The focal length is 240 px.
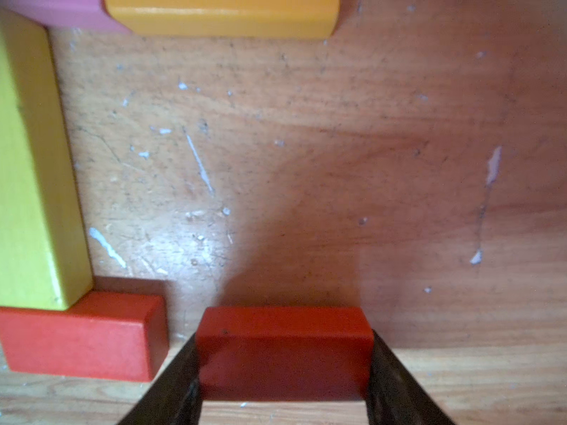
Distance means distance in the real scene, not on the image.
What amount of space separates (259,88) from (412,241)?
8.0 centimetres

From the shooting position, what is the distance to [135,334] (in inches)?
3.64

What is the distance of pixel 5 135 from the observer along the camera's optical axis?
0.246ft

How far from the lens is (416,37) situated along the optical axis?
0.08 metres

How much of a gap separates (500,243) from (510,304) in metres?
0.03

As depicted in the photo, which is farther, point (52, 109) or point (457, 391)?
point (457, 391)

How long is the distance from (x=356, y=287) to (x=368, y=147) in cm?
5.4

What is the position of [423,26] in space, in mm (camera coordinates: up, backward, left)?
(56, -76, -45)

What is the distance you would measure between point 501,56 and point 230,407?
0.18m

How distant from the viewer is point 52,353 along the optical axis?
96mm

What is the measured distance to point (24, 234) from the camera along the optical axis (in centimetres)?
8.3

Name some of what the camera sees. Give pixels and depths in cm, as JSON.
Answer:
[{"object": "orange block", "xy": [224, 18], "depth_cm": 6.3}, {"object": "laid red block", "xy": [80, 335], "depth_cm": 9.3}]

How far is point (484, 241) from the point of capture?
0.09 m

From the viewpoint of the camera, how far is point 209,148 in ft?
0.29

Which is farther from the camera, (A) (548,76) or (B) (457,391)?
(B) (457,391)

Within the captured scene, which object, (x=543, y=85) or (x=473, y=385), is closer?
(x=543, y=85)

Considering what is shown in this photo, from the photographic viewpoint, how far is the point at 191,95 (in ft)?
0.27

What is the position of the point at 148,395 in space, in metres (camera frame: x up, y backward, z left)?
(-0.047, -0.066, 0.037)
